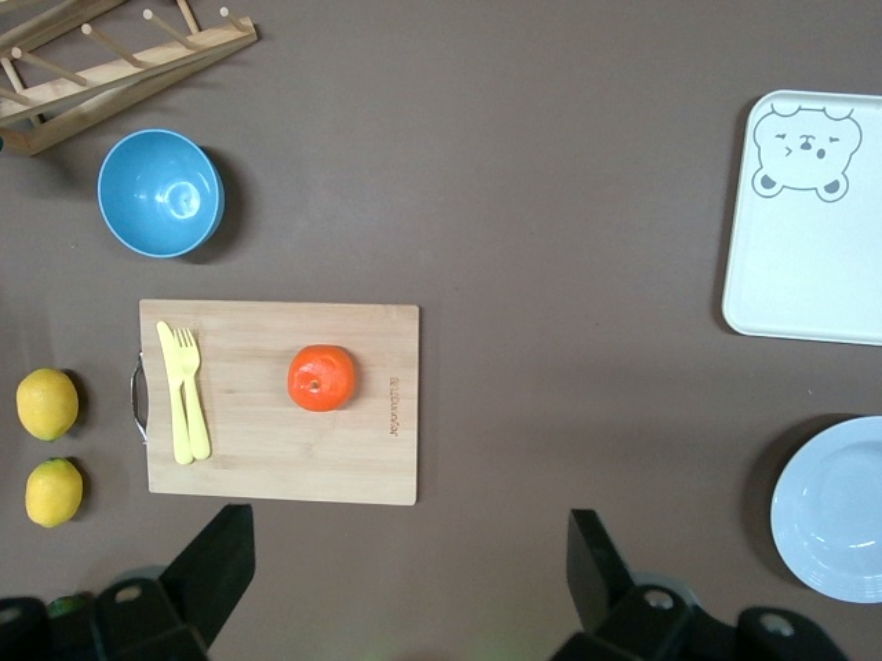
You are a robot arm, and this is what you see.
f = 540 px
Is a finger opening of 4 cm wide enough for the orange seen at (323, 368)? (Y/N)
N

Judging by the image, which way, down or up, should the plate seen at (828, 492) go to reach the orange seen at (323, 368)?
up

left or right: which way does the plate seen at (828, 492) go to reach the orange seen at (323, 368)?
left

